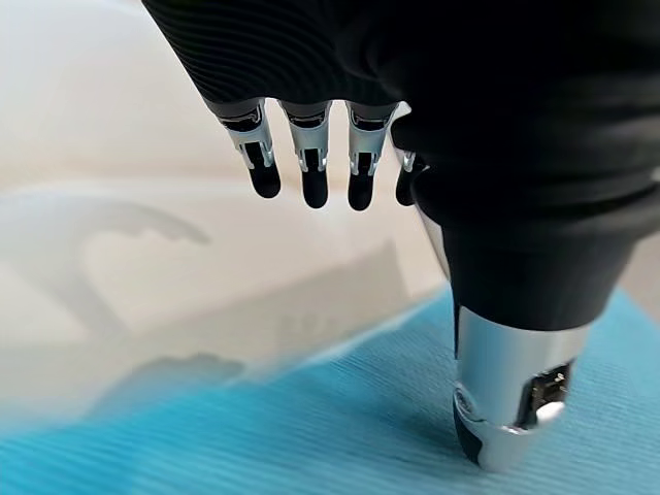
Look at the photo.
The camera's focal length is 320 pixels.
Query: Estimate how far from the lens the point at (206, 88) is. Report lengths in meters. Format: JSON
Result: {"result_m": 0.091}
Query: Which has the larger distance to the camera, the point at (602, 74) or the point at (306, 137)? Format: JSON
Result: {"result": "point at (306, 137)"}
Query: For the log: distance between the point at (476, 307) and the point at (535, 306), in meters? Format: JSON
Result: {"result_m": 0.011}
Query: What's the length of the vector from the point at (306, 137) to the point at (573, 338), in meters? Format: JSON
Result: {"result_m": 0.129}
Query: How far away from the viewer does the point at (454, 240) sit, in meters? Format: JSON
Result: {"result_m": 0.067}
